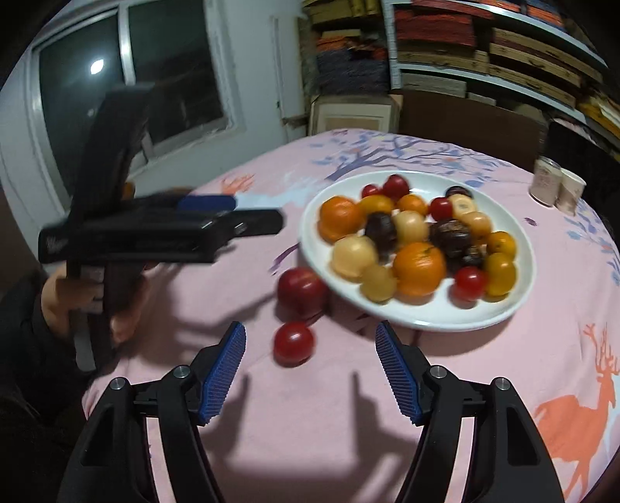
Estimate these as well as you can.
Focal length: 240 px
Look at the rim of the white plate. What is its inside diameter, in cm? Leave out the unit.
25.1
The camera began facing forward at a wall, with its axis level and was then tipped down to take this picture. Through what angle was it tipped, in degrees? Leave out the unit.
40
